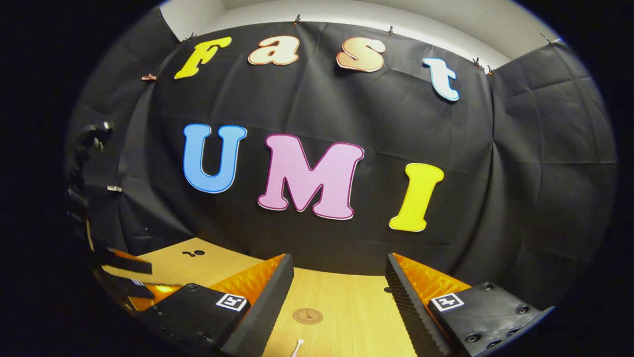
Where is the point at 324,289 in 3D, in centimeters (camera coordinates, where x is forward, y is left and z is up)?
(57.9, -1.6, -46.5)

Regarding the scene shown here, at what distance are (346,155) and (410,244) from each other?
0.49 metres

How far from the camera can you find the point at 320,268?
2.336ft

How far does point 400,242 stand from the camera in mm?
659

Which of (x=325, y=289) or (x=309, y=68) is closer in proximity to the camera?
(x=325, y=289)

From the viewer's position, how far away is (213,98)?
64.3cm

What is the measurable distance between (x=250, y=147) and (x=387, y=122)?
528 mm

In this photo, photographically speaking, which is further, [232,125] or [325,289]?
[232,125]

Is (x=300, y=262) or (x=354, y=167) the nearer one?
(x=354, y=167)

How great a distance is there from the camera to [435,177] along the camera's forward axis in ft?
2.08

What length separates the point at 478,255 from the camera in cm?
57.9

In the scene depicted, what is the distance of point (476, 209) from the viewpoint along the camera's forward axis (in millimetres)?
614

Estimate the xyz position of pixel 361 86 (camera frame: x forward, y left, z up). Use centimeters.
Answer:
(64.6, -16.8, 41.4)

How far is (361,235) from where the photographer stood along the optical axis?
67.0 centimetres

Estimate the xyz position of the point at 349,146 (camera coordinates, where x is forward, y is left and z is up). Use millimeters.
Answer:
(654, -115, 131)

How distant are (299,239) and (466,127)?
0.92m

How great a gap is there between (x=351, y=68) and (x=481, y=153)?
740 mm

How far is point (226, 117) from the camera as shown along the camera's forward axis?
2.143 feet

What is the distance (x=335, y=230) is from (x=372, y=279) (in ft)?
1.02

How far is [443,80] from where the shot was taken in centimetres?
63.2

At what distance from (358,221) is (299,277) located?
352 mm
